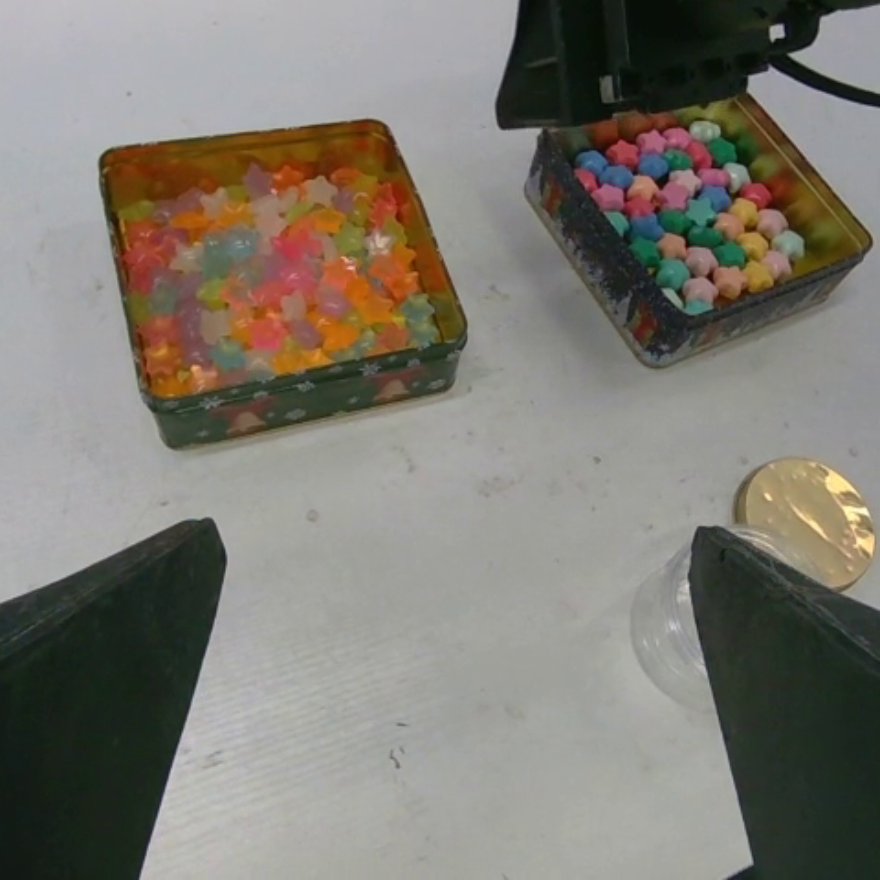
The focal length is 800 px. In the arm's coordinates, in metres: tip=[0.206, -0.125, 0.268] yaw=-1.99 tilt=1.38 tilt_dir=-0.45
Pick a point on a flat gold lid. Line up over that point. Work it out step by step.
Flat gold lid: at (805, 519)
Going straight down, the gripper lands at: (368, 737)
Gap right in the image ≈ 0.242 m
Gap up in the image ≈ 0.128 m
Image right, in the arm's axes = (cos(yaw), sin(yaw)) = (cos(-1.99), sin(-1.99)) = (-0.407, -0.913)
Image up, in the arm's axes = (-sin(yaw), cos(yaw)) = (0.913, -0.407)
Move = gap right · image right + gap up · image up = 0.242 · (-0.407, -0.913) + 0.128 · (0.913, -0.407) = (0.018, -0.273) m
New position = tip + move = (0.206, -0.125) + (0.018, -0.273) = (0.224, -0.398) m
Distance to move = √(0.018² + (-0.273)²) = 0.274 m
Already lined up (within 0.02 m)? 0.274 ≥ 0.02, so no
